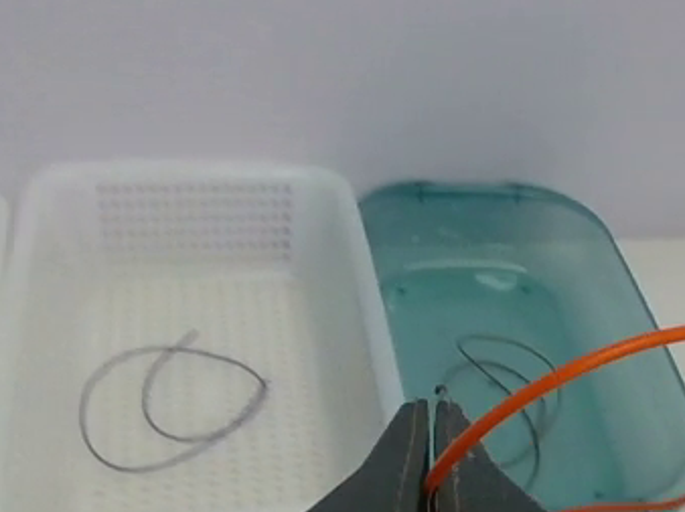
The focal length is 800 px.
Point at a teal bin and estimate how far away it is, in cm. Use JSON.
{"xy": [505, 280], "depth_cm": 80.7}
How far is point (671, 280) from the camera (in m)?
0.855
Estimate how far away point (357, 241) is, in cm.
65.3
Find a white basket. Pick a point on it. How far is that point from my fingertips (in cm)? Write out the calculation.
Where the fingertips would meet: at (431, 419), depth ≈ 14.9 cm
White basket: at (244, 256), depth ≈ 73.4 cm
Ahead = object depth - fingertip depth = 73.4 - 14.9 = 58.5 cm
Right of the fingertips ≈ -17.9 cm
Down from the fingertips ≈ -8.4 cm
Straight-line distance = √(ahead² + right² + down²) = √(58.5² + (-17.9)² + (-8.4)²) = 61.8 cm
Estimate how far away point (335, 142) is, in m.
0.705
